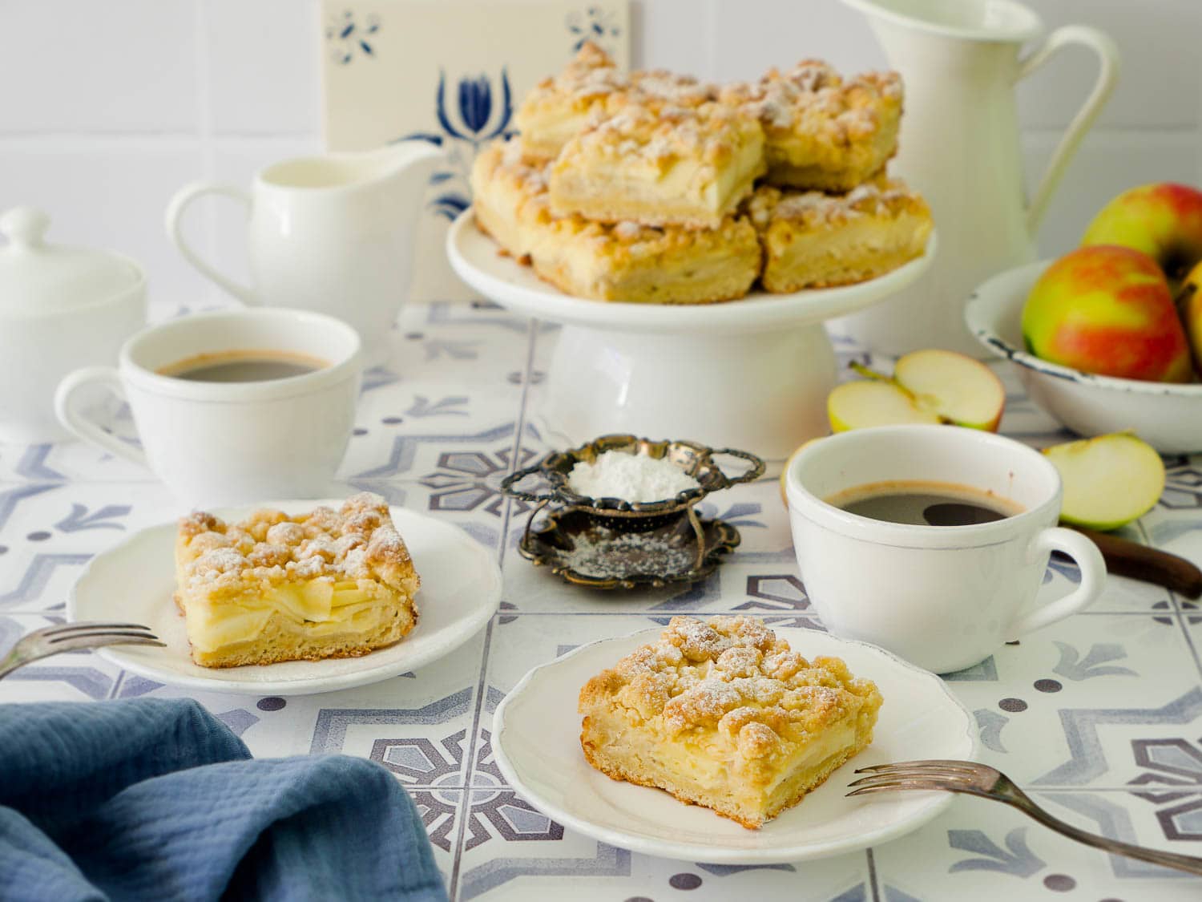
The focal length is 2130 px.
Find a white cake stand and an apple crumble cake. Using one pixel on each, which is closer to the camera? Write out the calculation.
White cake stand: pixel (678, 353), depth ≈ 94.8 cm
Apple crumble cake: pixel (726, 718), depth ≈ 69.5 cm
Compare the depths: 69.5 < 94.8
Closer: apple crumble cake
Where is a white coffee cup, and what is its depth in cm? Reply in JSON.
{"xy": [933, 563], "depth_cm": 76.1}
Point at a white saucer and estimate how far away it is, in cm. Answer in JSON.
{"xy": [699, 829], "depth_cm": 69.1}
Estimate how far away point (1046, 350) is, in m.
0.97
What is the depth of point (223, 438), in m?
0.88
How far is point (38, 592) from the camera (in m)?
0.85
